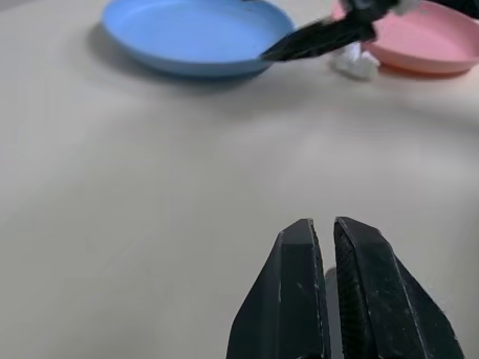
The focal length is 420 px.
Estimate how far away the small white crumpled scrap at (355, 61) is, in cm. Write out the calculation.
True size ~ 3.0 cm
Edges: (349, 76), (361, 48)
Size in pixels = sqrt((361 - 349)**2 + (76 - 48)**2) = 30 px
Distance from the camera = focal length * true size / size in pixels = 420 * 3.0 / 30 = 42.0 cm
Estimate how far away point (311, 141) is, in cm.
33.2
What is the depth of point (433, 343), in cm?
6.2
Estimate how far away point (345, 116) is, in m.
0.365
